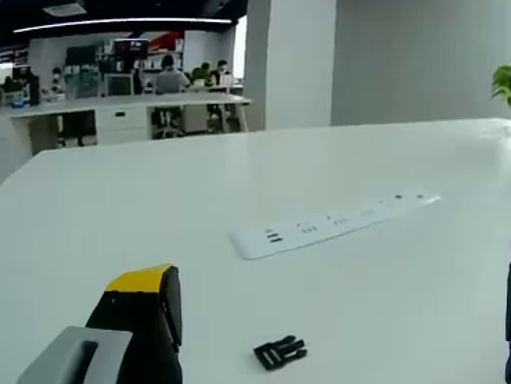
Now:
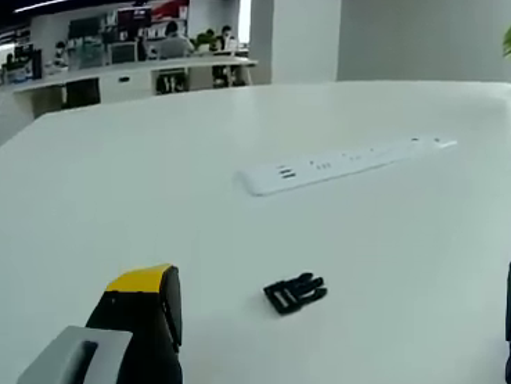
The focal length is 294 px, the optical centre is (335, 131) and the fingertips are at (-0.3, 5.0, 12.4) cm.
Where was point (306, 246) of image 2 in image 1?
[293, 308]
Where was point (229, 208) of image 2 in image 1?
[222, 270]
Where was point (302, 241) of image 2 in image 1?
[290, 305]
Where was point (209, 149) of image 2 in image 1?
[203, 205]
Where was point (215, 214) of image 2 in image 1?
[210, 275]
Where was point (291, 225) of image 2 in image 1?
[278, 289]
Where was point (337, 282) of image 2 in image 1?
[317, 343]
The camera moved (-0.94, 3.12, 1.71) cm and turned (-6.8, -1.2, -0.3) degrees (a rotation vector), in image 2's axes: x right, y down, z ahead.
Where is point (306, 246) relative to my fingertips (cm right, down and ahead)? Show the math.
Match in image 1: (293, 308)
Lens distortion: too large to triangulate
Estimated depth ≈ 18.5 cm
Right of the camera ≈ -1.9 cm
Down from the camera ≈ 7.7 cm
Offset = (right, down, depth) − fingertips = (-1.9, 7.7, 18.5) − (-0.3, 5.0, 12.4) = (-1.6, 2.7, 6.1) cm
Between the fingers? no
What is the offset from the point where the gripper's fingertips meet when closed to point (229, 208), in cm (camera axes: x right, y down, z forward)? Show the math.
Match in image 1: (222, 270)
Lens distortion: too large to triangulate
Estimated depth ≈ 22.1 cm
Right of the camera ≈ -8.6 cm
Down from the camera ≈ 6.3 cm
Offset = (right, down, depth) − fingertips = (-8.6, 6.3, 22.1) − (-0.3, 5.0, 12.4) = (-8.3, 1.3, 9.7) cm
Between the fingers? no
